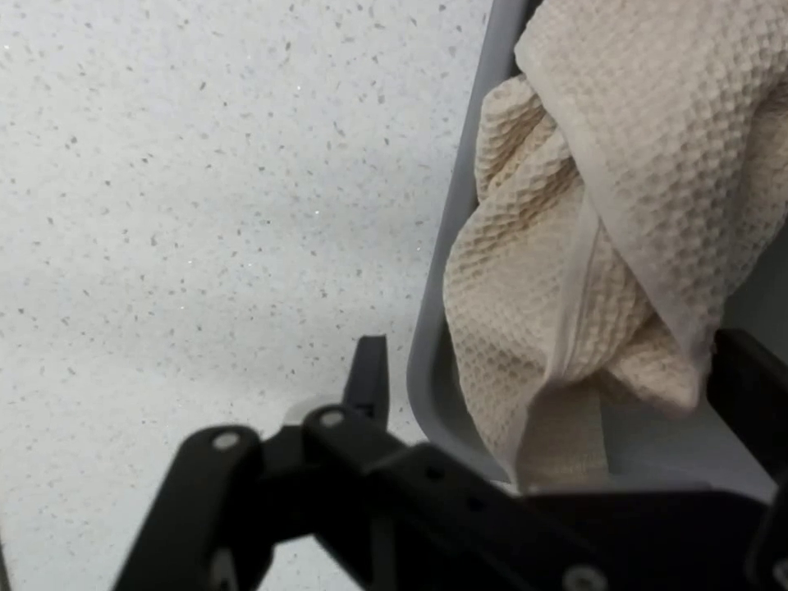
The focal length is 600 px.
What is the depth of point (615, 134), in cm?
17.2
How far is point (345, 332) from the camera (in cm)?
28.5
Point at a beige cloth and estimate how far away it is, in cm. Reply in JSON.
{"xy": [662, 148], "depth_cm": 16.5}
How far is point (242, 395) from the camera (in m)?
0.304
